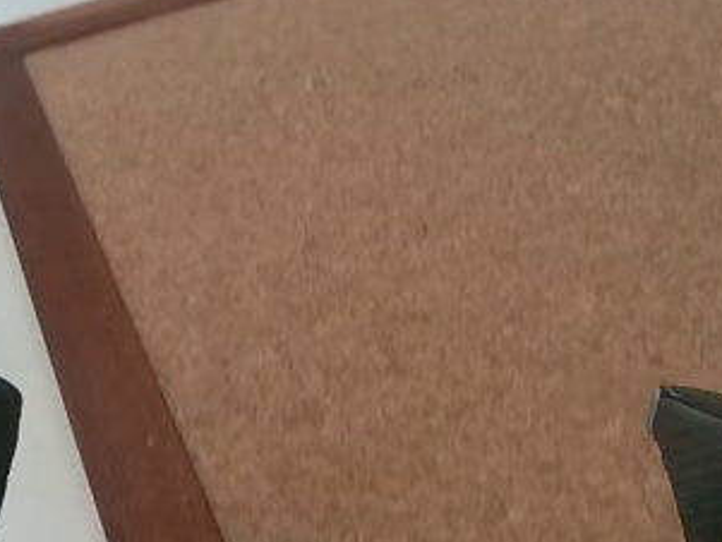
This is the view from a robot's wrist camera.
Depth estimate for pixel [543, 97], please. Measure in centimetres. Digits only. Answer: 26.9
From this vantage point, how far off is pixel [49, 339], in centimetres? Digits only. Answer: 20.1
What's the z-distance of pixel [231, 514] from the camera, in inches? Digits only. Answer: 6.5
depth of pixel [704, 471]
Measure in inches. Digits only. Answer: 3.8
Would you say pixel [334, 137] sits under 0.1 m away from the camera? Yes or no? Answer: No
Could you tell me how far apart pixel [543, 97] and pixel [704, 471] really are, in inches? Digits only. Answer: 7.3
